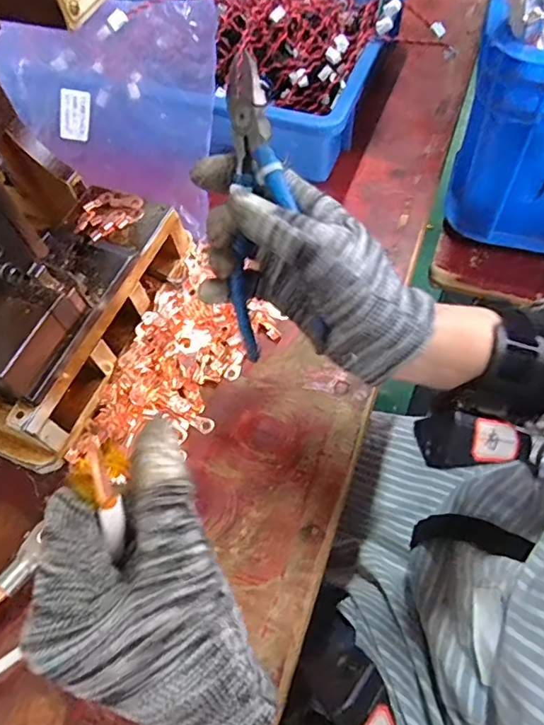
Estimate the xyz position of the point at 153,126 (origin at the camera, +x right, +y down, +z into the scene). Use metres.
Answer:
(-0.106, -0.212, 0.465)

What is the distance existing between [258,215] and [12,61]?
39.0cm

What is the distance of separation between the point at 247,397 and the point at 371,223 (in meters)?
0.207

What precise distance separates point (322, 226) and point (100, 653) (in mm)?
195

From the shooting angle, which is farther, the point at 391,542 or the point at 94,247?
the point at 391,542

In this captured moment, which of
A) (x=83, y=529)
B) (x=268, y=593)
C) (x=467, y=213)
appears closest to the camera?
(x=83, y=529)

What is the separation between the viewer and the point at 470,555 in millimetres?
385

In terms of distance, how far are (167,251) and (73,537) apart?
0.315 metres

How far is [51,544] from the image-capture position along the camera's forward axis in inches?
6.99

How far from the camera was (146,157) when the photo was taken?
18.77 inches

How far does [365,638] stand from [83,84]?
1.792 ft

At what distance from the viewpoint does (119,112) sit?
1.529ft

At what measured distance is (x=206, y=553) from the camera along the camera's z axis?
19.3cm

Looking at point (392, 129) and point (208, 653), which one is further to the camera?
point (392, 129)

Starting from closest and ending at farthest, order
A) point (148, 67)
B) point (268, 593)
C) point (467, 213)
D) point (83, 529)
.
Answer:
1. point (83, 529)
2. point (268, 593)
3. point (148, 67)
4. point (467, 213)

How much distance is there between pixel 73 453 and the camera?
389 millimetres

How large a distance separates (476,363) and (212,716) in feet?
0.678

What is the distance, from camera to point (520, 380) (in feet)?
0.948

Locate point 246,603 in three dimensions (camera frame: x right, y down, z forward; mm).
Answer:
(-16, 152, 330)

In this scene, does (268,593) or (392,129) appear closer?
(268,593)

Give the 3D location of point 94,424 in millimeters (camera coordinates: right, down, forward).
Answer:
(-134, 46, 396)

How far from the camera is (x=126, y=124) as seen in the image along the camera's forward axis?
46.6cm

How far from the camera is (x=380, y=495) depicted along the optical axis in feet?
1.800
